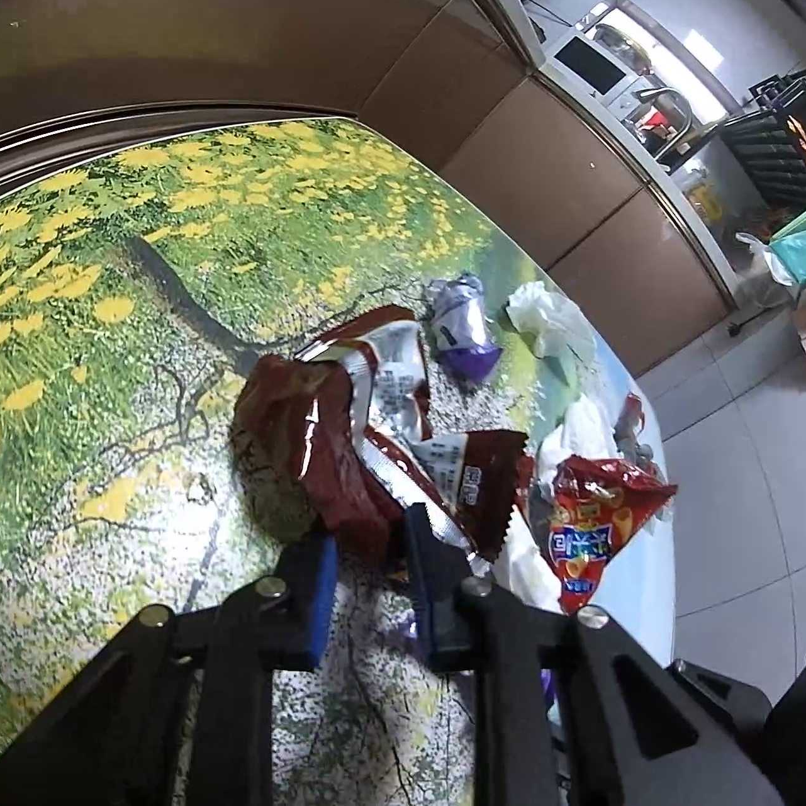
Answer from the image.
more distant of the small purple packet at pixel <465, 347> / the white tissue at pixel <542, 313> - The white tissue.
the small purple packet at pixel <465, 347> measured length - 6.0 cm.
